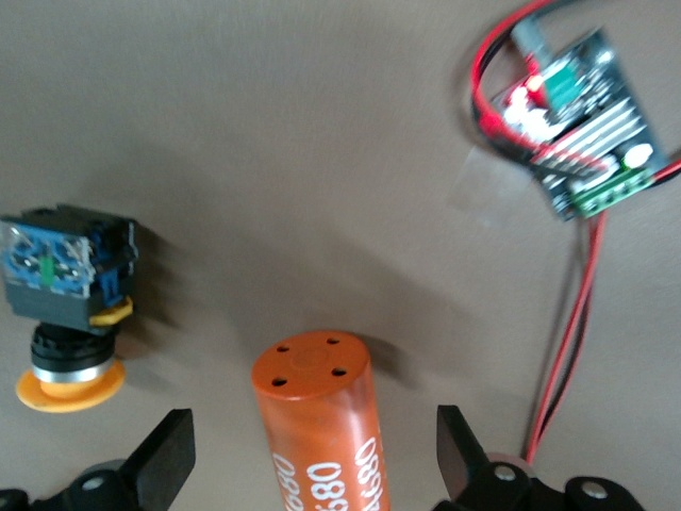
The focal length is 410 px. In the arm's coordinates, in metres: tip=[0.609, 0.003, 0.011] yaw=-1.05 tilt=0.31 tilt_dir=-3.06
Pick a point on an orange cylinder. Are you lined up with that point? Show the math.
Orange cylinder: pixel (319, 421)
Spot straight below the gripper: (317, 416)
Gap right in the image ≈ 0.005 m
Gap up in the image ≈ 0.015 m
Image right, in the arm's axes = (cos(yaw), sin(yaw)) = (cos(-1.05), sin(-1.05)) = (0.498, -0.867)
Image up, in the arm's axes = (-sin(yaw), cos(yaw)) = (0.867, 0.498)
Move = gap right · image right + gap up · image up = 0.005 · (0.498, -0.867) + 0.015 · (0.867, 0.498) = (0.015, 0.003) m
Target = tip + move = (0.609, 0.003) + (0.015, 0.003) = (0.624, 0.006) m
Distance to move = √(0.015² + 0.003²) = 0.015 m
Lined up (within 0.02 m)? 0.015 < 0.02, so yes
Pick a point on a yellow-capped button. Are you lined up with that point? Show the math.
Yellow-capped button: pixel (66, 303)
Spot straight below the gripper: (317, 416)
Gap right in the image ≈ -0.094 m
Gap up in the image ≈ 0.048 m
Image right, in the arm's axes = (cos(yaw), sin(yaw)) = (cos(-1.05), sin(-1.05)) = (0.498, -0.867)
Image up, in the arm's axes = (-sin(yaw), cos(yaw)) = (0.867, 0.498)
Move = gap right · image right + gap up · image up = -0.094 · (0.498, -0.867) + 0.048 · (0.867, 0.498) = (-0.005, 0.105) m
Target = tip + move = (0.609, 0.003) + (-0.005, 0.105) = (0.604, 0.108) m
Distance to move = √((-0.005)² + 0.105²) = 0.105 m
Lined up (within 0.02 m)? 0.105 ≥ 0.02, so no
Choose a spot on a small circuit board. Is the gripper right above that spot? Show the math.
Small circuit board: pixel (591, 133)
Spot straight below the gripper: (317, 416)
Gap right in the image ≈ 0.087 m
Gap up in the image ≈ 0.107 m
Image right, in the arm's axes = (cos(yaw), sin(yaw)) = (cos(-1.05), sin(-1.05)) = (0.498, -0.867)
Image up, in the arm's axes = (-sin(yaw), cos(yaw)) = (0.867, 0.498)
Move = gap right · image right + gap up · image up = 0.087 · (0.498, -0.867) + 0.107 · (0.867, 0.498) = (0.136, -0.022) m
Target = tip + move = (0.609, 0.003) + (0.136, -0.022) = (0.745, -0.019) m
Distance to move = √(0.136² + (-0.022)²) = 0.138 m
Lined up (within 0.02 m)? 0.138 ≥ 0.02, so no
